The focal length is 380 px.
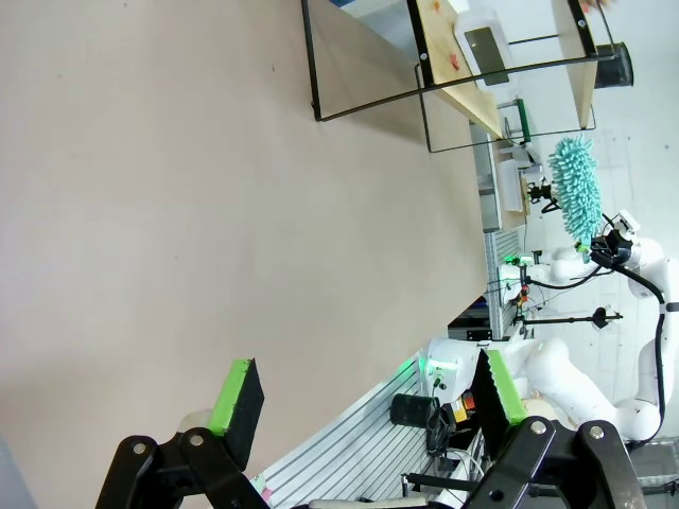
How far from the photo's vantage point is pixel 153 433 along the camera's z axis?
0.261 m

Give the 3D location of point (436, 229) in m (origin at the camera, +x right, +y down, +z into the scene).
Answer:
(0.204, -0.064, 0.791)

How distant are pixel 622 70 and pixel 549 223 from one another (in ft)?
9.351

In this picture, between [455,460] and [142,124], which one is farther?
[455,460]

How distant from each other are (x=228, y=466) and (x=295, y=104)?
423mm

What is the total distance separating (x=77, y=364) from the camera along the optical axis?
0.219 m

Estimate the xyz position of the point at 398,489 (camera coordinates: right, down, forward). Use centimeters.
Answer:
(15.7, 61.4, 89.5)

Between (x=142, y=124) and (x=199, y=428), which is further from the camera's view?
(x=142, y=124)

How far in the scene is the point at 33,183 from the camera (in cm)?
19.7

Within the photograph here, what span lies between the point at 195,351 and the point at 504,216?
2058mm

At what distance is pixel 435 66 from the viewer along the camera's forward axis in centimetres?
38.1

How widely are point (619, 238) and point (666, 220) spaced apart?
2549 mm

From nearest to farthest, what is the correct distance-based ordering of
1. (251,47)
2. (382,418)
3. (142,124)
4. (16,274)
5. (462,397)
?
(16,274) → (142,124) → (251,47) → (382,418) → (462,397)

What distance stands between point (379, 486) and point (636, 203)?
10.317 feet

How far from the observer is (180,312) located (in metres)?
0.298

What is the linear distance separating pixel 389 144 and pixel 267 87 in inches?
11.46

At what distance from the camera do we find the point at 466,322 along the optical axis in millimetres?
2264

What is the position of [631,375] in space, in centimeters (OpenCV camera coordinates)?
(270.9, 107.4, 271.4)

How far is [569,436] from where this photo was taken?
0.294ft

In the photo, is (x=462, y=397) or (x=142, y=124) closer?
(x=142, y=124)

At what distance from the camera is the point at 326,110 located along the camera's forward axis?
48.7 cm

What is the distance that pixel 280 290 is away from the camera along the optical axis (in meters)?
0.399

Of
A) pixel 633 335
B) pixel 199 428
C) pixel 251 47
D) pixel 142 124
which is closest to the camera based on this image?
pixel 199 428
